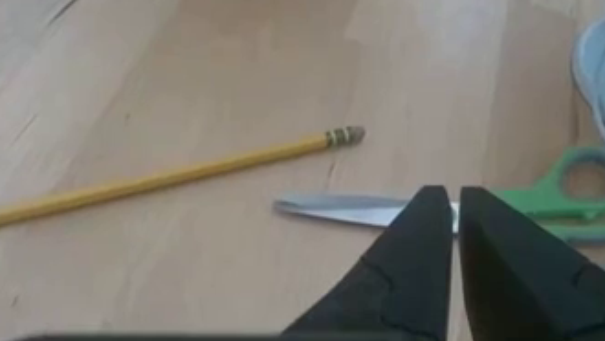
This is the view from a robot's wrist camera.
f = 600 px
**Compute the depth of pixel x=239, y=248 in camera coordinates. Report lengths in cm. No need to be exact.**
27 centimetres or so.

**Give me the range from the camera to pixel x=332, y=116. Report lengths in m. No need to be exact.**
Roughly 0.31 metres.

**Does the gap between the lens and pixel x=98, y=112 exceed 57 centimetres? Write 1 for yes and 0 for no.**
0

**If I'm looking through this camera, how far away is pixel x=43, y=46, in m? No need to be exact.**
Somewhere near 0.32 metres.

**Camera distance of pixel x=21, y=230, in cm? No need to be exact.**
27 centimetres, roughly.

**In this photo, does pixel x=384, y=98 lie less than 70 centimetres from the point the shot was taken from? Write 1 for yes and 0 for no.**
1

